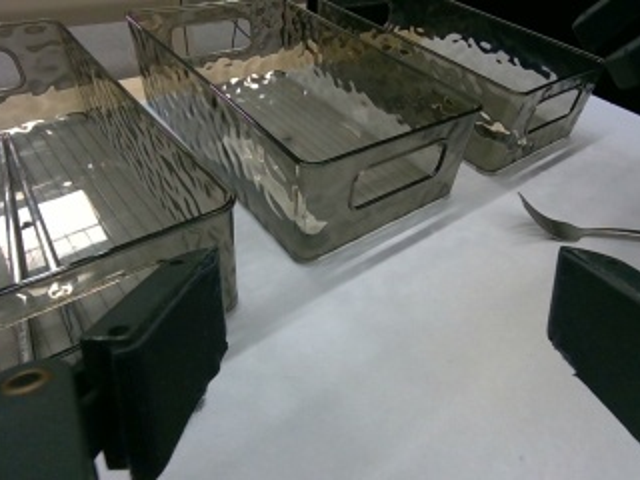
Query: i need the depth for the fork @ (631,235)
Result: 319 mm.
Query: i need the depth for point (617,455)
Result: 198 mm.
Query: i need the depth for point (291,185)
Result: 243 mm.
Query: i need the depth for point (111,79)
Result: 278 mm.
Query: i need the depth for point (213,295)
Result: 89 mm.
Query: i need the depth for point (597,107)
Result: 492 mm.
